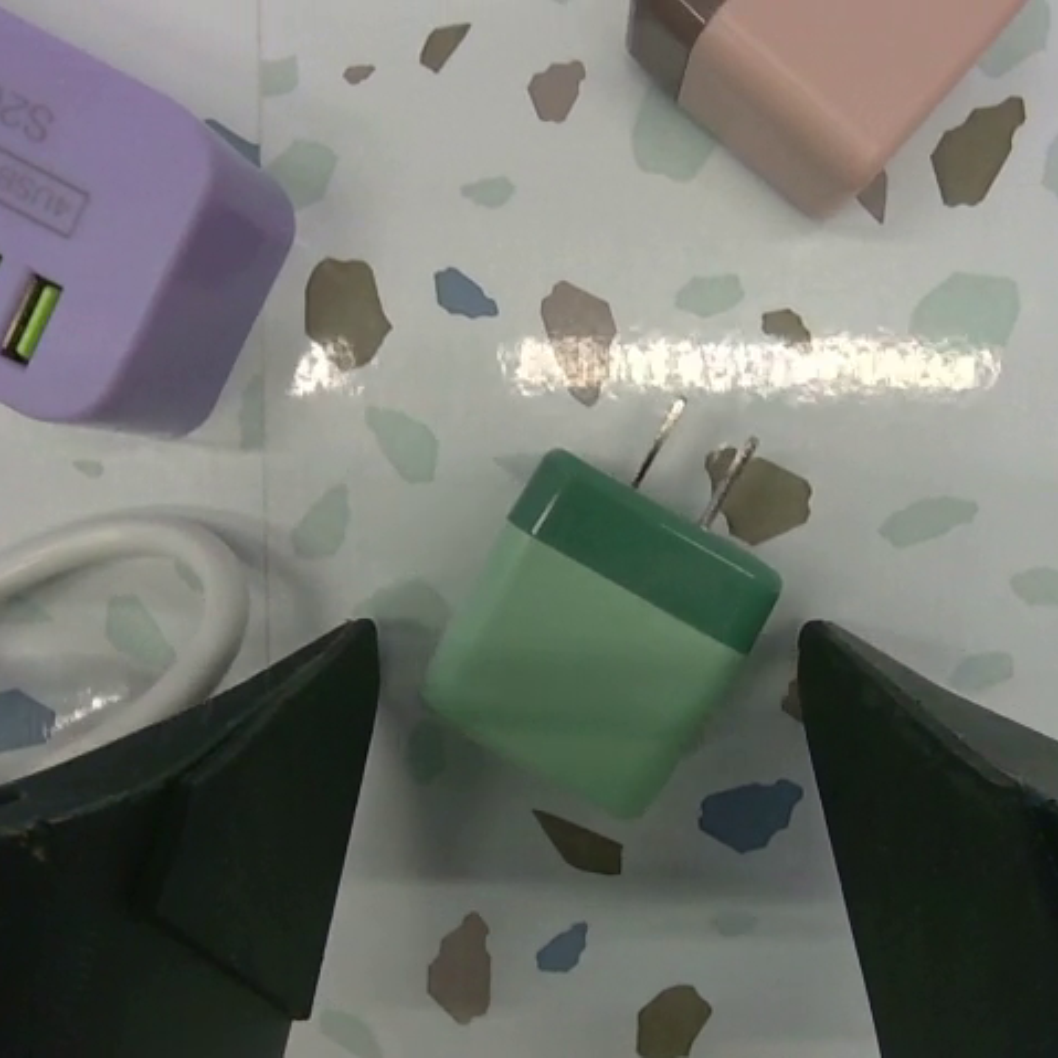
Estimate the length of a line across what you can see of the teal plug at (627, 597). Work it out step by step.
True span ≈ 4.1 cm
Edge pixels: (501, 529), (741, 660)
Apparent span = sqrt((741 - 501)^2 + (660 - 529)^2) = 273 px
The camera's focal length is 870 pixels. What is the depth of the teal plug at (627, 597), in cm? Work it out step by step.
Distance from the camera = focal length * true span / apparent span = 870 * 4.1 / 273 = 13.1 cm
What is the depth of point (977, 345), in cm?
14.8
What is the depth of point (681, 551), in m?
0.13
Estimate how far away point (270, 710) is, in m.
0.10
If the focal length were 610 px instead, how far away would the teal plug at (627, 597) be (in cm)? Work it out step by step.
Distance from the camera = focal length * true span / apparent span = 610 * 4.1 / 273 = 9.2 cm
